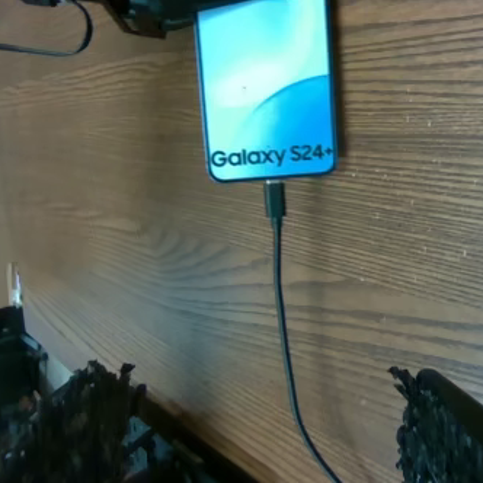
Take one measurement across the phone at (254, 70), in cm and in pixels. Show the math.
Real span ≈ 7.4 cm
Edges: (200, 74), (331, 66)
Span in the image = √((331 − 200)² + (74 − 66)²) = 131 px
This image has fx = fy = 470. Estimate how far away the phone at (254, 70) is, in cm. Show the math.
Depth = focal length × real span / span in the image = 470 × 7.4 / 131 = 26.5 cm
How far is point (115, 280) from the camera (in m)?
0.55
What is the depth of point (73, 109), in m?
0.56
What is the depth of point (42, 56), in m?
0.60
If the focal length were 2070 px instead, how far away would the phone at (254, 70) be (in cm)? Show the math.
Depth = focal length × real span / span in the image = 2070 × 7.4 / 131 = 116.9 cm
